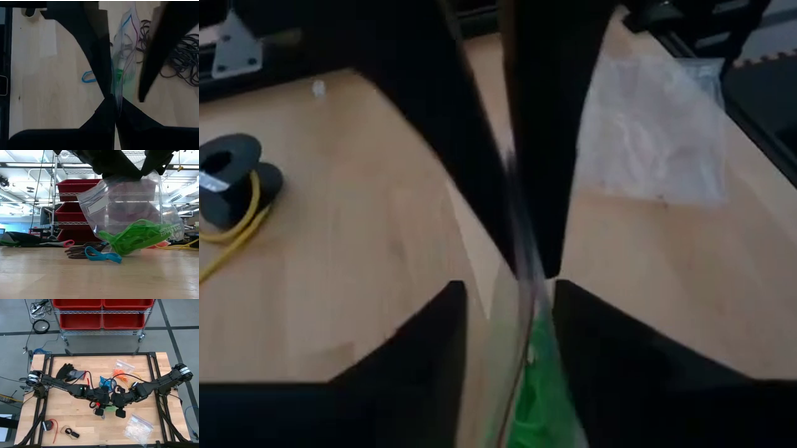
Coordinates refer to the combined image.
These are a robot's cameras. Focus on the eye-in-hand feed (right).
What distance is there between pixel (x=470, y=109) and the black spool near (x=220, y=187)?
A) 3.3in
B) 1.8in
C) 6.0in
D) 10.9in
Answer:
D
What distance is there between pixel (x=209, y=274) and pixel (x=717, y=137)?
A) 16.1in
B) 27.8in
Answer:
A
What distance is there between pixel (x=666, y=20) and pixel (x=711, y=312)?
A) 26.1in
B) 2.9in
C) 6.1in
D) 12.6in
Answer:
D
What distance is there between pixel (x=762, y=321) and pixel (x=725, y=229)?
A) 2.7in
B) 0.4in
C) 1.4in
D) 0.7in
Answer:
A
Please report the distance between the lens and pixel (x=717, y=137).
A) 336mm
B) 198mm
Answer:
A
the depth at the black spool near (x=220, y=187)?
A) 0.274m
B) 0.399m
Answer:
A
